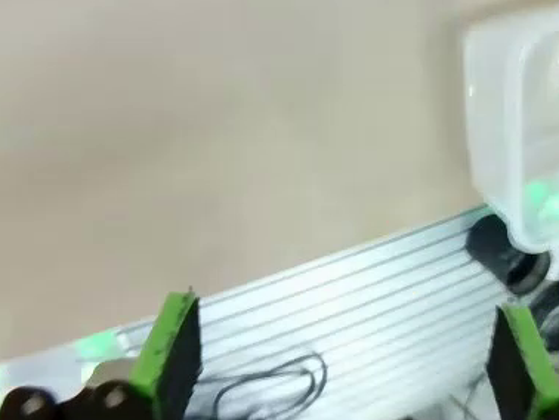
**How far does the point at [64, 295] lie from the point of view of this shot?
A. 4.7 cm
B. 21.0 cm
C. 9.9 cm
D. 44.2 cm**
D

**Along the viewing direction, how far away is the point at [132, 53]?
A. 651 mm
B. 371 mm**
B

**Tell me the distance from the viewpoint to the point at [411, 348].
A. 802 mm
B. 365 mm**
A

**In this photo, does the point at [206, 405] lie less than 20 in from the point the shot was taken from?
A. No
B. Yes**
A

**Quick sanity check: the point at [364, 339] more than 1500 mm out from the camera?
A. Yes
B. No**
B

